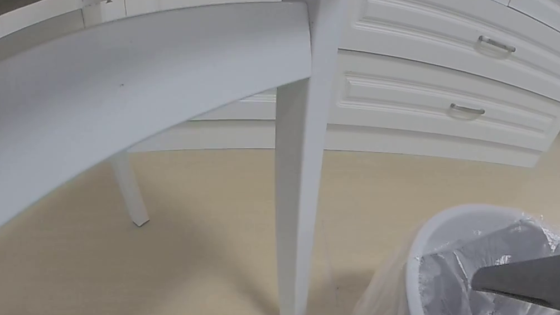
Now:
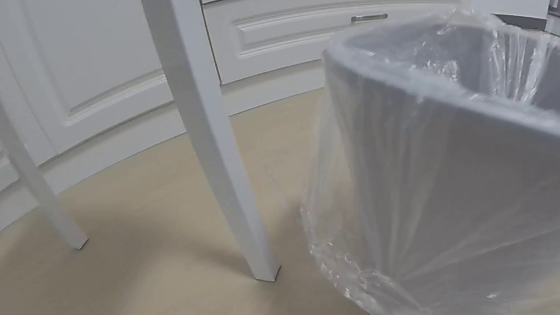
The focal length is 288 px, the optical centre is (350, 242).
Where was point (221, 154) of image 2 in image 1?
[296, 269]
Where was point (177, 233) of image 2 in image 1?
[229, 256]
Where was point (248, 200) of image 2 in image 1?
[301, 294]
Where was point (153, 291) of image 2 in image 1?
[194, 302]
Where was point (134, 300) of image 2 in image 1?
[176, 302]
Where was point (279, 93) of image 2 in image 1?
[361, 146]
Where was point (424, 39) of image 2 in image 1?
[490, 233]
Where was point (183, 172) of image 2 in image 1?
[251, 193]
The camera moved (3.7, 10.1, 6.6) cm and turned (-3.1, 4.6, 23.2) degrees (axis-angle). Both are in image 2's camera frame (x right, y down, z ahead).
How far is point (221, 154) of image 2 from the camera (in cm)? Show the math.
Match in image 1: (296, 269)
Lens distortion: too large to triangulate
Estimated depth ≈ 20.3 cm
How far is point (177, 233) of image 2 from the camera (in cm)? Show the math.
Match in image 1: (229, 256)
Lens distortion: too large to triangulate
Estimated depth ≈ 39.3 cm
